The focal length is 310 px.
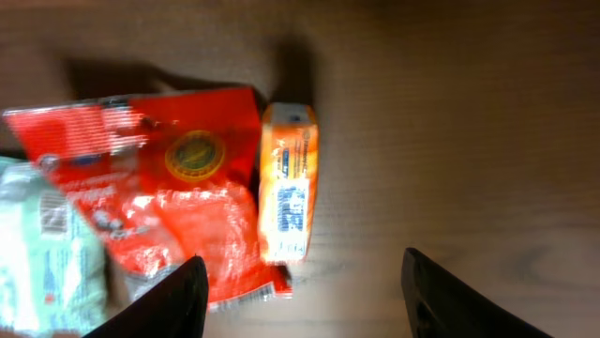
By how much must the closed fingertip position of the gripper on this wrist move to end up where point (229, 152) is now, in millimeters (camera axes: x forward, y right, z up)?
(63, -35, 43)

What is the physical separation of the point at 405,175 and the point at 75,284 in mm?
226

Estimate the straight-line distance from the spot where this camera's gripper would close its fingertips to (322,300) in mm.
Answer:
164

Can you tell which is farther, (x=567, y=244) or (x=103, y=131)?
(x=567, y=244)

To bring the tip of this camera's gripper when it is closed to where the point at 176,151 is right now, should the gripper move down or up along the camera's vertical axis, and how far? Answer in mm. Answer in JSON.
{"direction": "up", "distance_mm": 43}

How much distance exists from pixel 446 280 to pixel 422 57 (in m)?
0.140

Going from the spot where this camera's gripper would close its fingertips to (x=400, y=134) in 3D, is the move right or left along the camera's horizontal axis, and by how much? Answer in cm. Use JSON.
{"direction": "right", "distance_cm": 6.5}

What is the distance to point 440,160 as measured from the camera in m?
0.200

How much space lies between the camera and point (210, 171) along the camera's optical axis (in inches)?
6.01

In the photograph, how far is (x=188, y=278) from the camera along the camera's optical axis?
0.082 m

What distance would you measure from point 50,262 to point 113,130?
0.104m

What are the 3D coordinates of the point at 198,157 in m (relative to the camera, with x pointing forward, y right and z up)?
(0.155, -0.050, 0.005)

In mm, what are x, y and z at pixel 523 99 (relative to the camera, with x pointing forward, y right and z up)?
(189, 142, 42)

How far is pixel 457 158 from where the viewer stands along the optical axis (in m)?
0.201

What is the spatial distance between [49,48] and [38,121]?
0.048m

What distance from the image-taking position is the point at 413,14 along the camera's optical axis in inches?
6.51

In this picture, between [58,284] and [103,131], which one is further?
[58,284]

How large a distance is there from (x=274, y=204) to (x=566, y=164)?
8.22 inches

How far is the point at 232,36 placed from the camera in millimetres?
163

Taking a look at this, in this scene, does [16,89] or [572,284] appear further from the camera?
[572,284]

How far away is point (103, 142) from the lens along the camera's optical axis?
0.148 metres

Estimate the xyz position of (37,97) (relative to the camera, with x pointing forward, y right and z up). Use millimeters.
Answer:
(169, -146, 39)

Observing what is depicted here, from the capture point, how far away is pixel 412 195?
0.209 m

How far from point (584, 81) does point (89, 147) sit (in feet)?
0.936

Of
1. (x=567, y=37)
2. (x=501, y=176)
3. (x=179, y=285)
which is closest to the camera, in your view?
(x=179, y=285)

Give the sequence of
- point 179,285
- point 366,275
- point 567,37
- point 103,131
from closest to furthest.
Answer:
point 179,285 → point 103,131 → point 567,37 → point 366,275

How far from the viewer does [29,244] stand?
0.586 feet
